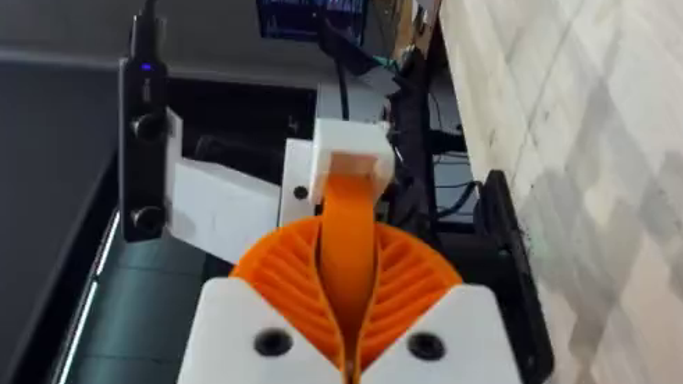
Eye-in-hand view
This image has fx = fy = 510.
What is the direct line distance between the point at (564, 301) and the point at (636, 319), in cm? About 8.2 centimetres.
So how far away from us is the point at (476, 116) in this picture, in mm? About 627 millimetres.
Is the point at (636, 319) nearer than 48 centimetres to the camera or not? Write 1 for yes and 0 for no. 1
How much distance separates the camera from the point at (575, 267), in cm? About 35.1 centimetres.
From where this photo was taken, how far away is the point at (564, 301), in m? About 0.360 metres.
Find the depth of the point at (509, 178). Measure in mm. About 491 millimetres.
